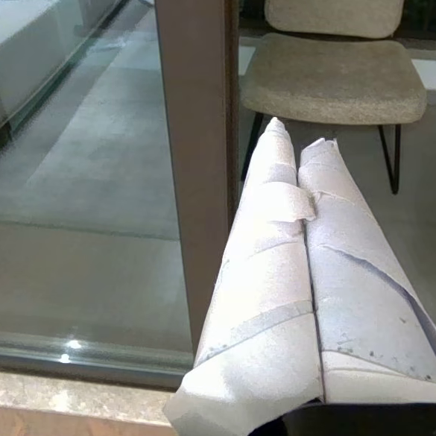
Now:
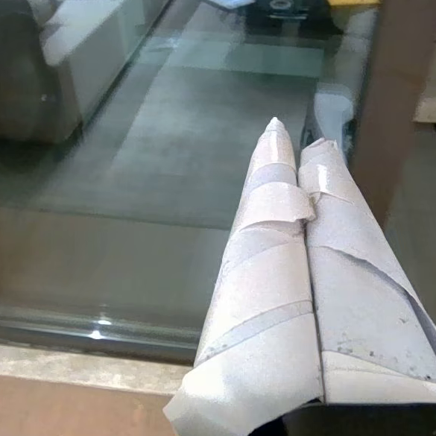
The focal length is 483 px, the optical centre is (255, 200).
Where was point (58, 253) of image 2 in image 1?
out of view
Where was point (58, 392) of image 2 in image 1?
out of view
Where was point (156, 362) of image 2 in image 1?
[49, 377]
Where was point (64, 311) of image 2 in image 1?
out of view
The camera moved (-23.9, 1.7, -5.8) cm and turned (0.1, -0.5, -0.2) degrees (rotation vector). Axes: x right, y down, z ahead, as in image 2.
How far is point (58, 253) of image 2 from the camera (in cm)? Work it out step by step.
Match in image 1: out of view, so can't triangulate
Depth ≈ 102.9 cm
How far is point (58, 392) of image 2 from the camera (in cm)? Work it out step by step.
Match in image 1: out of view, so can't triangulate
Depth ≈ 115.3 cm
